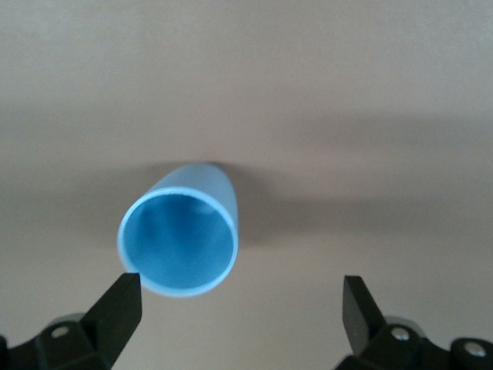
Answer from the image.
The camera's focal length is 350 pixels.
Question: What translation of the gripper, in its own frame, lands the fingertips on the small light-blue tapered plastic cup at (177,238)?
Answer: Move the gripper 6.5 cm to the left, 2.5 cm down and 13.0 cm forward.

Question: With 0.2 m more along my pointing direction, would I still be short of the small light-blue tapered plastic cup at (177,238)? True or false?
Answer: False

